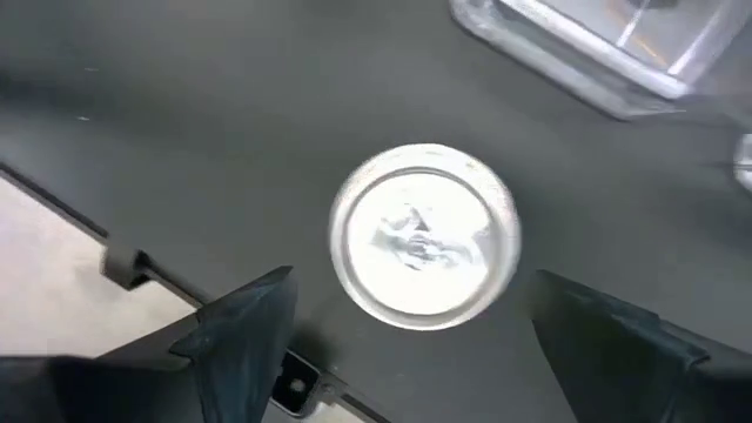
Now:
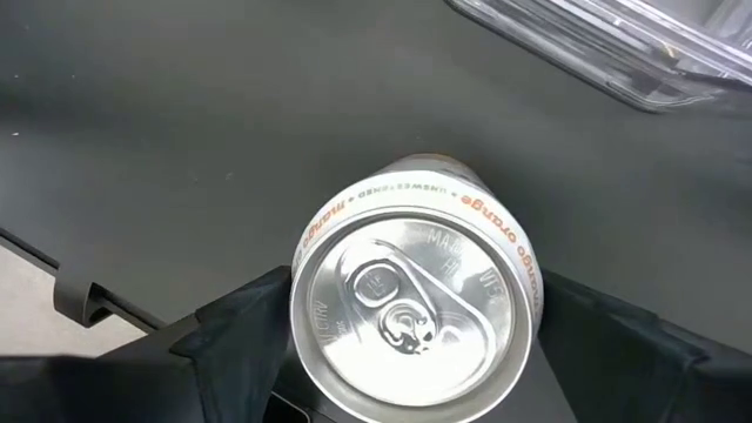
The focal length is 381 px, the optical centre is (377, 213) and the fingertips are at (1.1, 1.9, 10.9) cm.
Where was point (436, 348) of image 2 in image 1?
[439, 268]
